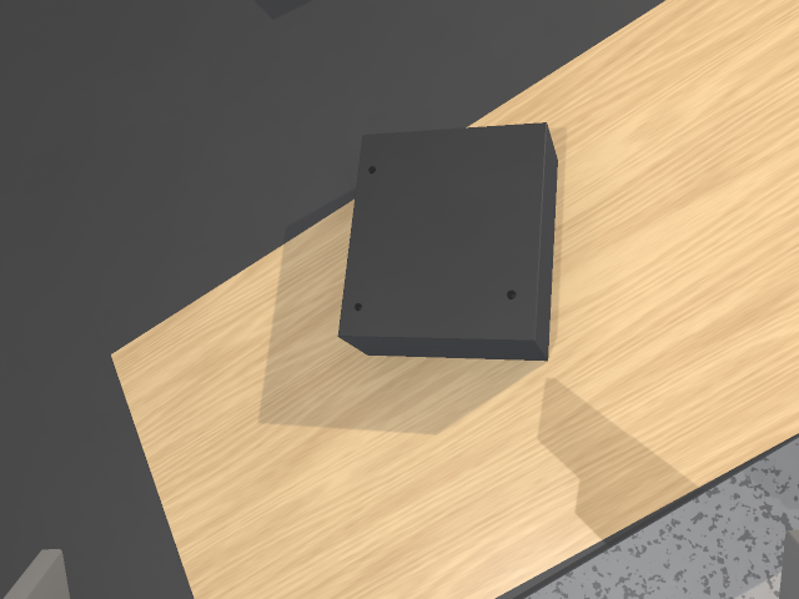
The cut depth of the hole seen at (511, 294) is 7 mm.
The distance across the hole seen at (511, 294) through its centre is 5 mm.
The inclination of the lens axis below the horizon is 65 degrees.
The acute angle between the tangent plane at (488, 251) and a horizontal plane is 0 degrees.
